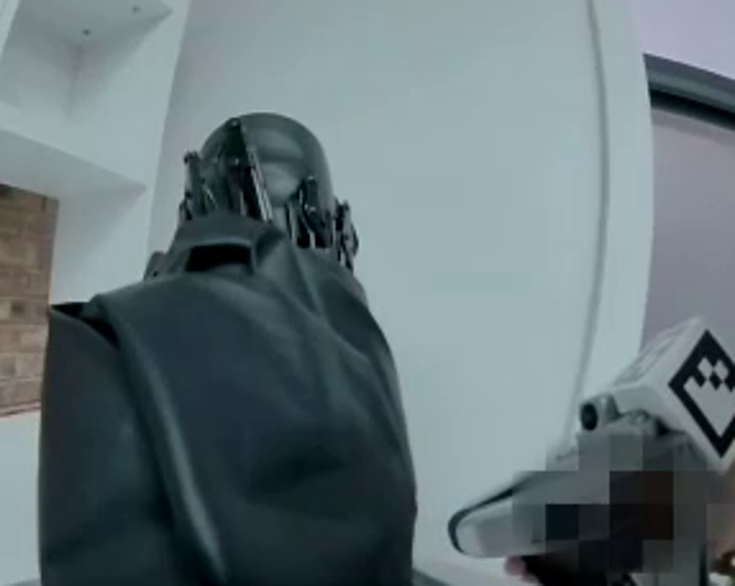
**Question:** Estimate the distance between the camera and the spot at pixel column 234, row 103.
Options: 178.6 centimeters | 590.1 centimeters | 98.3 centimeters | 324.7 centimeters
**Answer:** 98.3 centimeters

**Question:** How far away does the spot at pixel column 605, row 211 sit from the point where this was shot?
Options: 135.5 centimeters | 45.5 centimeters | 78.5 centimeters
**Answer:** 78.5 centimeters

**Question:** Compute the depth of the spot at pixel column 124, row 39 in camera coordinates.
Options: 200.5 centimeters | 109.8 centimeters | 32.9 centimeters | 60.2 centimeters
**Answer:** 60.2 centimeters

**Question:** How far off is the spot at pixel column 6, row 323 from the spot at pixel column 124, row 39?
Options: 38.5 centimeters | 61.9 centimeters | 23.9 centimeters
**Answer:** 61.9 centimeters

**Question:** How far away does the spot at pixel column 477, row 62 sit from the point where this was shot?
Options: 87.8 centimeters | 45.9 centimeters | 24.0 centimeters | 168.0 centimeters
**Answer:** 87.8 centimeters

